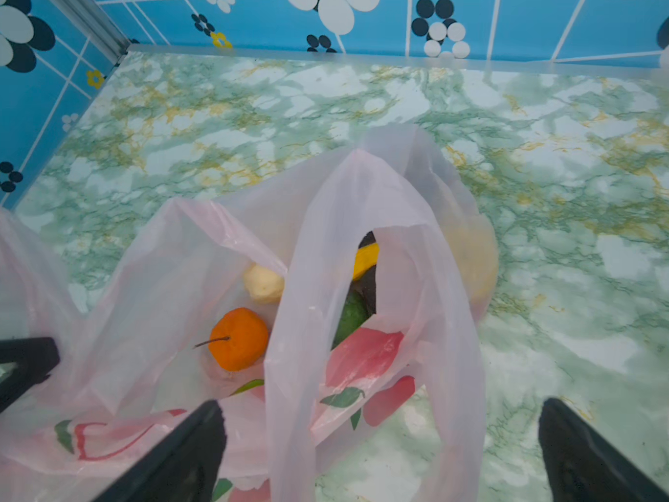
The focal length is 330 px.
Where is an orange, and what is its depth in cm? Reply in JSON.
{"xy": [241, 332], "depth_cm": 30.1}
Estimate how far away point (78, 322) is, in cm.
17.8
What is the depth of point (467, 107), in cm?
41.5
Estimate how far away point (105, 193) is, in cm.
46.5
